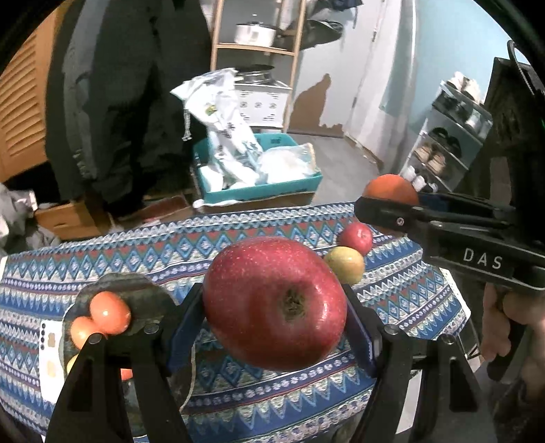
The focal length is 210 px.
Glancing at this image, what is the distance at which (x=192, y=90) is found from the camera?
400 millimetres

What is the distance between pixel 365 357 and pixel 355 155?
5.960 feet

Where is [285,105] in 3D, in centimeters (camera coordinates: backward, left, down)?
(-69.6, -5.0, -42.6)

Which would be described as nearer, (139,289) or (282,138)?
(139,289)

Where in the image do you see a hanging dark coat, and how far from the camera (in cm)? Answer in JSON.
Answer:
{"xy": [126, 100], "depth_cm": 33.5}

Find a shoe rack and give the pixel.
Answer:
[448,148]

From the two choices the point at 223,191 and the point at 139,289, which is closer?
the point at 139,289

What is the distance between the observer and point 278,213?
431 mm

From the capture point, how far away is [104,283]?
23.9 centimetres

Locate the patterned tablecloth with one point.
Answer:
[236, 238]

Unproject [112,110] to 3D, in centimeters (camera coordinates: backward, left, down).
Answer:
(-32.0, 35.0, -24.8)

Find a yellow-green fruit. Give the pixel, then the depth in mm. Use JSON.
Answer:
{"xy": [344, 264], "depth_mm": 336}

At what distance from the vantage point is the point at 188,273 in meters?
0.31

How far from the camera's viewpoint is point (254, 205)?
0.57 m

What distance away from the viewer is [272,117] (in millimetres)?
724

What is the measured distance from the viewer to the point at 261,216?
416mm

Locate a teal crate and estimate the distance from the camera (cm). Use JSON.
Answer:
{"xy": [265, 189], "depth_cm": 54.8}

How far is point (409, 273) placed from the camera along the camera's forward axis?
40.3 cm

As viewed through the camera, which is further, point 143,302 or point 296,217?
point 296,217

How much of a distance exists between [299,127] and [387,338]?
183.3cm

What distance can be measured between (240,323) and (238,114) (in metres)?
0.65

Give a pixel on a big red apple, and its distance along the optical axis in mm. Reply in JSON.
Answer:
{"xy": [275, 304], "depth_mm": 74}

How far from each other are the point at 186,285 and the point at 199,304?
23.6 cm
